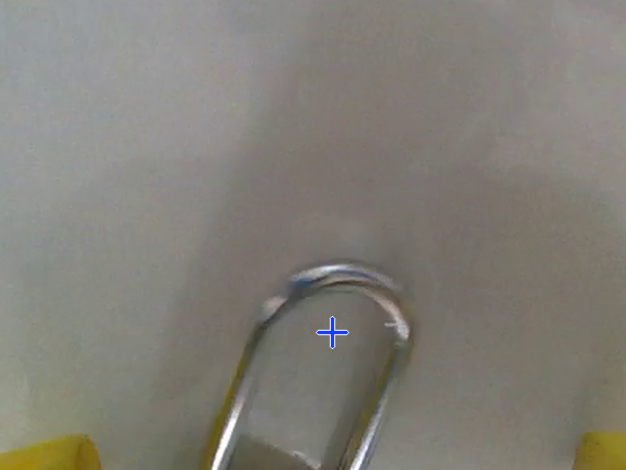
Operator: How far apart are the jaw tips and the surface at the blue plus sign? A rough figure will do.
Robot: 22 mm in a straight line.
